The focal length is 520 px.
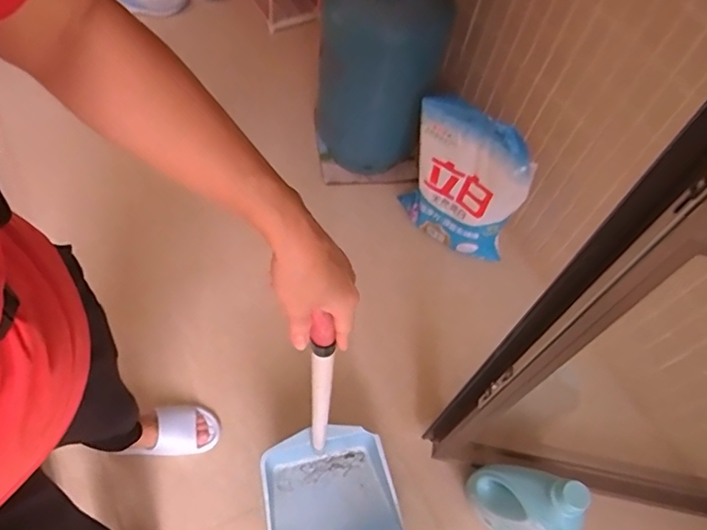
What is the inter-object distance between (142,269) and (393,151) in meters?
0.725

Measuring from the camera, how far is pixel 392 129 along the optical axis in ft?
4.572

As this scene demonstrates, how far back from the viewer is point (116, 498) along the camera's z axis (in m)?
1.028

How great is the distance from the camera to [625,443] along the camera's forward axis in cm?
114.6

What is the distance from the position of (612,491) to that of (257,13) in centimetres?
193.1

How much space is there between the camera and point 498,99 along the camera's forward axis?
4.500ft

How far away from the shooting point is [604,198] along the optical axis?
1.297 meters

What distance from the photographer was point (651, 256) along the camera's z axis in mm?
474

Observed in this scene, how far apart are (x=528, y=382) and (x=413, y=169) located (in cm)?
97.5

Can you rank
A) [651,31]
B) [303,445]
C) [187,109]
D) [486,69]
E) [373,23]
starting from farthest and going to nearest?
[486,69]
[373,23]
[651,31]
[303,445]
[187,109]

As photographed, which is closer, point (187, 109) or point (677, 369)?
point (187, 109)

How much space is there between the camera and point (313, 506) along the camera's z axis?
1012 millimetres

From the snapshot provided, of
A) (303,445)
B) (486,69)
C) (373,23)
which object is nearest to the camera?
(303,445)

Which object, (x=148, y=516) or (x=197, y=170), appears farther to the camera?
(x=148, y=516)

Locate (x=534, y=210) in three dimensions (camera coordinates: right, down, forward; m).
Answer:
(0.508, -0.151, 1.523)

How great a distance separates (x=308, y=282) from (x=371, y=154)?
112.5 cm

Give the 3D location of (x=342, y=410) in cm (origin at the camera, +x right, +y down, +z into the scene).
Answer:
(-2.9, 33.7, 119.3)

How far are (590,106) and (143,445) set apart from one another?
128.4cm

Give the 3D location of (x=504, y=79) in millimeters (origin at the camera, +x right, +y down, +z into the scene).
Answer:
(364, -451, 1335)

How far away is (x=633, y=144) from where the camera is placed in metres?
1.167

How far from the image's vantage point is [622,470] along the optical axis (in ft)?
3.685

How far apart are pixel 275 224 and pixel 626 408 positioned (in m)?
1.100

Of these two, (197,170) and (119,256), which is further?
(119,256)
